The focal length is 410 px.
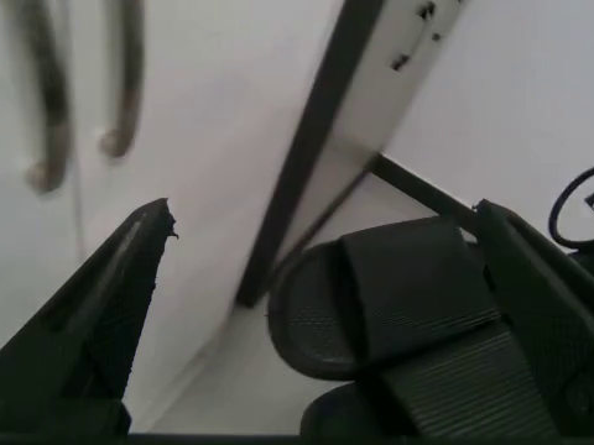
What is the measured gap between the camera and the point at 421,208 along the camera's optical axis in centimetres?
126.5

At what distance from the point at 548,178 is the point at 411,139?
0.378m

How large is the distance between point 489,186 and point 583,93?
0.313 m

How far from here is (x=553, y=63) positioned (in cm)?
94.1

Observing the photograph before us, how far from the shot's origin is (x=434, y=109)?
1.072m

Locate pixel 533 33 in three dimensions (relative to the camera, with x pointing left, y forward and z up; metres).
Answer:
(-0.539, 0.923, 0.430)

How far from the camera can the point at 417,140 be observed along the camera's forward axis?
1136mm

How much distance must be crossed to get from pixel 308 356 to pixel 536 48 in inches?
39.53

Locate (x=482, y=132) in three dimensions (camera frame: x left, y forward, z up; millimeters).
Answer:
(-494, 1086, 240)

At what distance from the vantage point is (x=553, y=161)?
3.459 feet

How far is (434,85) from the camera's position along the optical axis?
1.029 meters

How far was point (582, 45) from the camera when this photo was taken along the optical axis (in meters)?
0.901

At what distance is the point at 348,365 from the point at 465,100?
987mm

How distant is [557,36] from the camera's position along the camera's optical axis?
0.909m

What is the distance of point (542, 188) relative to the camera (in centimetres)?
110.4

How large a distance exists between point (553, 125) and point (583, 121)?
0.201ft

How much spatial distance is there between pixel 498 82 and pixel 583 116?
216 millimetres

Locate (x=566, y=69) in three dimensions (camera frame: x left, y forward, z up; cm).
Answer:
(-62.2, 93.8, 35.4)
